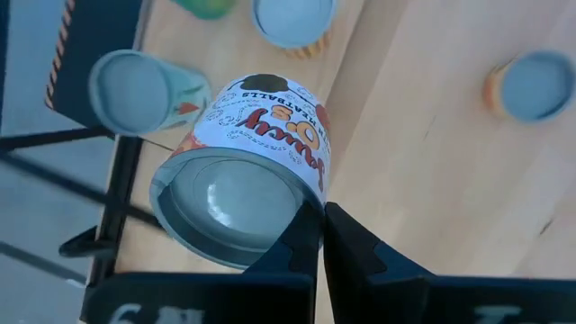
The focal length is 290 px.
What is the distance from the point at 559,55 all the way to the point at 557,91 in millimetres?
32

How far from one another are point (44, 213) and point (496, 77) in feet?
6.112

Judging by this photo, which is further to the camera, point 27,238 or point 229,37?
point 27,238

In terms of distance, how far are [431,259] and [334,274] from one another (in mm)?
320

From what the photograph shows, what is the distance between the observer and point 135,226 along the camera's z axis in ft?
1.301

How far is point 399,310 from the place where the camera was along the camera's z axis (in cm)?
4.5

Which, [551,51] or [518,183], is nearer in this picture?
[551,51]

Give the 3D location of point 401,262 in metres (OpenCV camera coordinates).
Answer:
(0.024, 0.021, 0.064)

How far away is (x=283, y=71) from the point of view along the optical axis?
0.286 metres

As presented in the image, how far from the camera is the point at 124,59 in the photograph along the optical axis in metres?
0.224

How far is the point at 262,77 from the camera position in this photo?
0.412 feet

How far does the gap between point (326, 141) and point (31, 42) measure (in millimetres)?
1695

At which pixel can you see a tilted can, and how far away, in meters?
(245, 193), 0.125 meters

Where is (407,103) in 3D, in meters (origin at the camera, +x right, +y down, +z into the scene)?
(0.127, -0.066, 0.317)

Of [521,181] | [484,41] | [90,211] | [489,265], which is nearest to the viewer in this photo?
[484,41]

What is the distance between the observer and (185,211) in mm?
124

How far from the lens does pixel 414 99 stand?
0.315 meters

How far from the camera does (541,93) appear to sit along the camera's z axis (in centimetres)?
27.4
